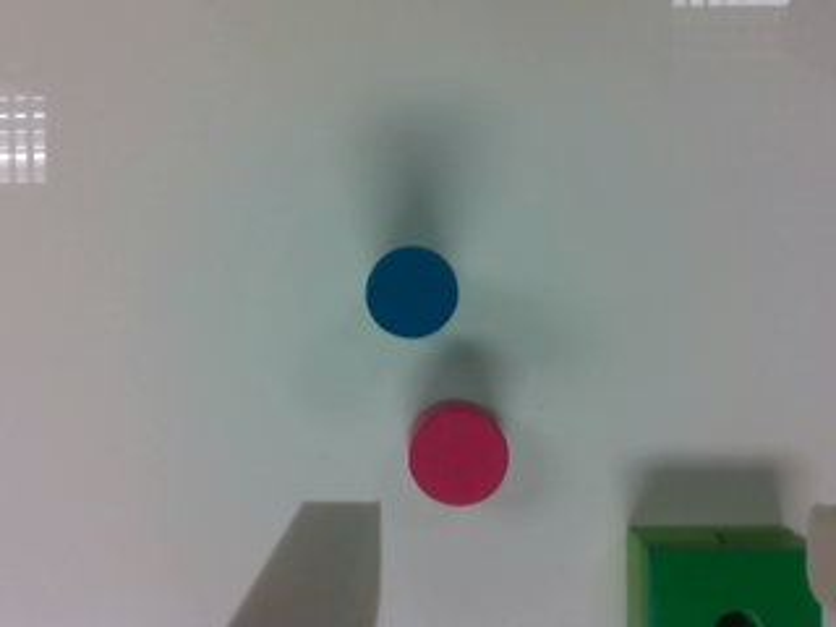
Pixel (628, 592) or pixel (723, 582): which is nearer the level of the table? pixel (628, 592)
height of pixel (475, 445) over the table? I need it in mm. 26
